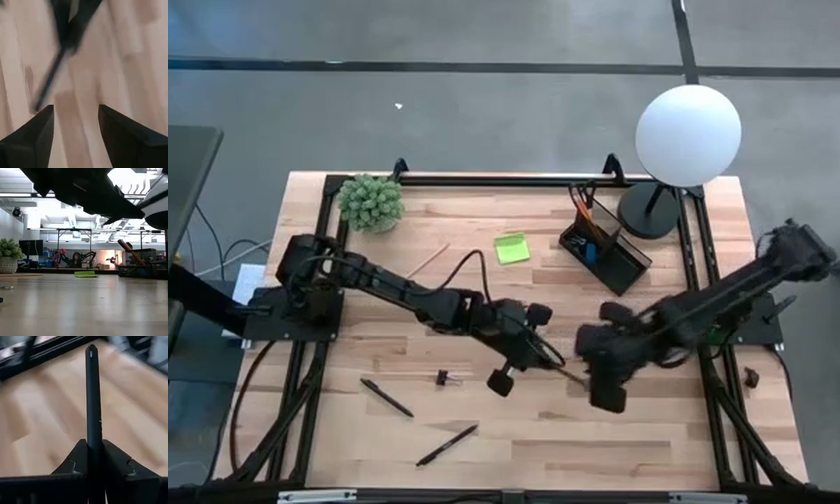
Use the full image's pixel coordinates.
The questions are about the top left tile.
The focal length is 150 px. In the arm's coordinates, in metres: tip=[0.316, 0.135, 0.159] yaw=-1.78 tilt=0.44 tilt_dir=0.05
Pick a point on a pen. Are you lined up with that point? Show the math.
Pen: at (51, 80)
Spot straight below the gripper: (81, 100)
Error right in the picture ≈ -0.053 m
Error up in the picture ≈ 0.037 m
Picture right, in the arm's axes = (cos(yaw), sin(yaw)) = (cos(-1.78), sin(-1.78)) = (-0.208, -0.978)
Picture up, in the arm's axes = (-sin(yaw), cos(yaw)) = (0.978, -0.208)
Move = error right × picture right + error up × picture up = -0.053 × (-0.208, -0.978) + 0.037 × (0.978, -0.208) = (0.047, 0.044) m
Goal = tip + move = (0.316, 0.135) + (0.047, 0.044) = (0.363, 0.179) m
Length of the move = √(0.047² + 0.044²) = 0.064 m
Lined up (within 0.02 m)? 0.064 ≥ 0.02, so no
